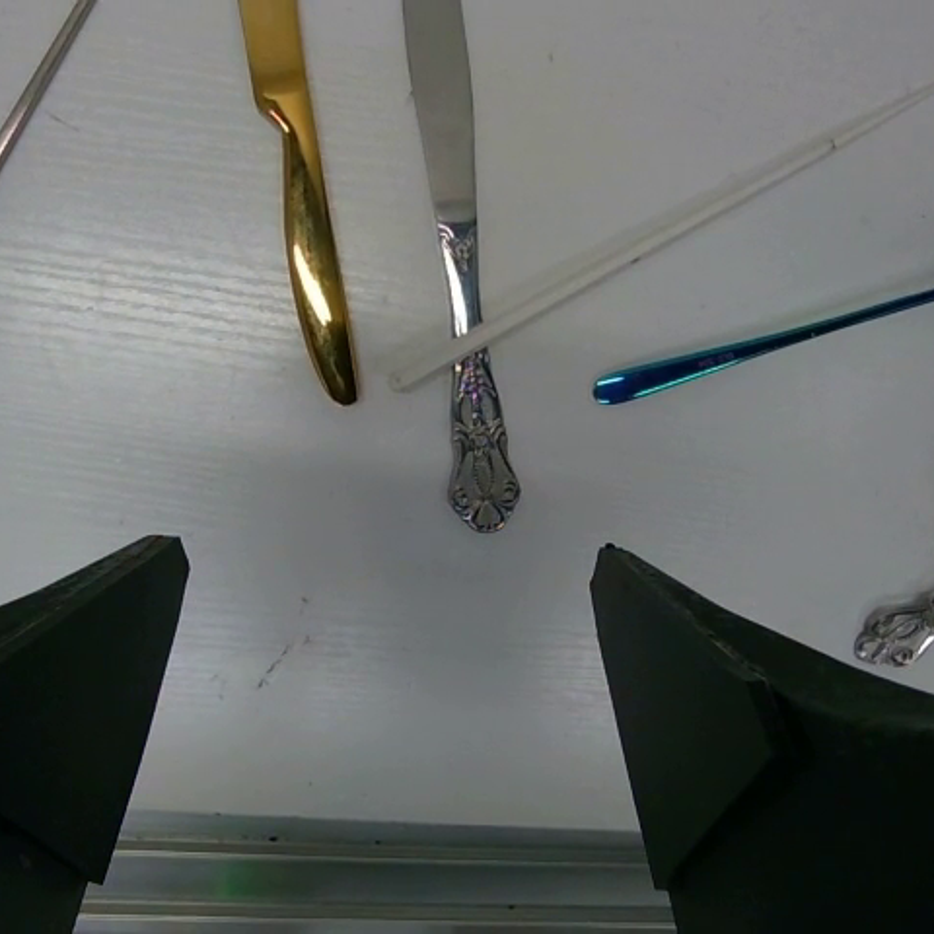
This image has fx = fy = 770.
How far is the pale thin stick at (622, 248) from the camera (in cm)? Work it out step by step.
Real span: about 20.5 cm
Opposite edges: (389, 379), (873, 108)
Apparent span = sqrt((873 - 389)^2 + (379 - 108)^2) = 555 px
Distance from the camera = focal length * real span / apparent span = 770 * 20.5 / 555 = 28.4 cm
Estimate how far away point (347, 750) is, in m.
0.297
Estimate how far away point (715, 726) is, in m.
0.089
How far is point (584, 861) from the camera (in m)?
0.317
